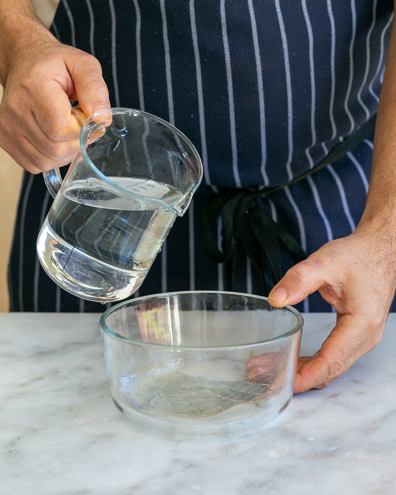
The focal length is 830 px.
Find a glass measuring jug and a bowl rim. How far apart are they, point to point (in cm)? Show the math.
Glass measuring jug: at (115, 203), depth: about 68.2 cm
Bowl rim: at (194, 347), depth: about 63.0 cm
Offset across the image: about 12.8 cm
Depth offset = 68.2 - 63.0 = 5.2 cm
Straight-line distance = sqrt(offset across the image^2 + depth offset^2) = sqrt(12.8^2 + 5.2^2) = 13.8 cm
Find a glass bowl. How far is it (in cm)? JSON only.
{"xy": [201, 359], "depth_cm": 66.5}
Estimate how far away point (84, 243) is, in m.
0.708
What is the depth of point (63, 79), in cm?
80.3
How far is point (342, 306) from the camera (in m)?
0.771
